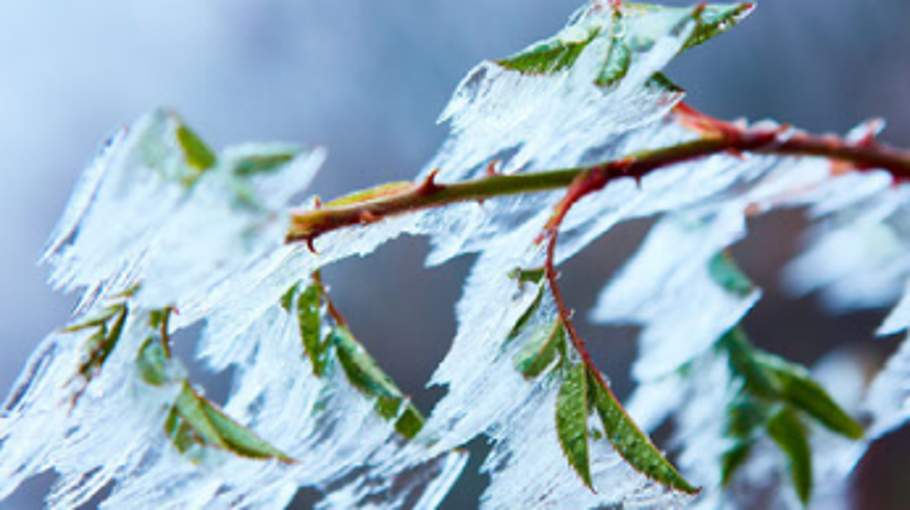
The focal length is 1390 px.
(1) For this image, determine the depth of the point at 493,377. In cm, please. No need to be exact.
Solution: 19 cm
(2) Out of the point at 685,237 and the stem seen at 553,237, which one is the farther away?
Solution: the point at 685,237
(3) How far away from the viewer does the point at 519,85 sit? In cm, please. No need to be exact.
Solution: 19 cm
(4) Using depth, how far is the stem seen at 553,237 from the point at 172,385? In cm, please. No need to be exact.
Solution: 5 cm
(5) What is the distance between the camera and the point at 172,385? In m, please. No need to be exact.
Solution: 0.17 m
